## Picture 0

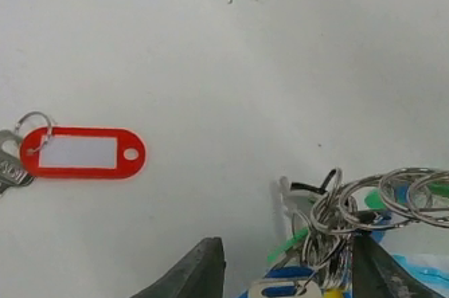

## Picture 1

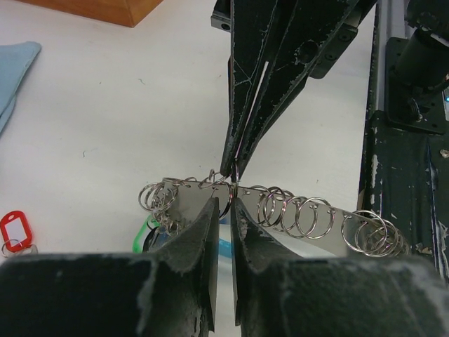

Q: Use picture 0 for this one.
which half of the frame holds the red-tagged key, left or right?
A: left
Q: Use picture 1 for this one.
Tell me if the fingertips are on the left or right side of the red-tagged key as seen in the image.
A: right
